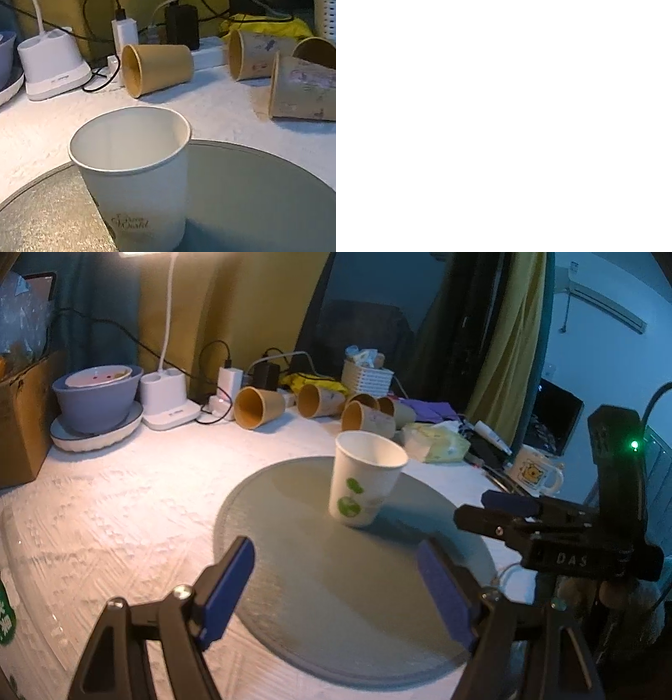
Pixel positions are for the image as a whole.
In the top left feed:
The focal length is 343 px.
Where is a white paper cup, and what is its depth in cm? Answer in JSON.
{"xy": [136, 182], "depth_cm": 17.4}
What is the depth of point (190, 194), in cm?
27.0
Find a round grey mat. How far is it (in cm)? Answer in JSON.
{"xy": [308, 224], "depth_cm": 23.0}
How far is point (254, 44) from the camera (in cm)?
39.9
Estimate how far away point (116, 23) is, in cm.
44.9
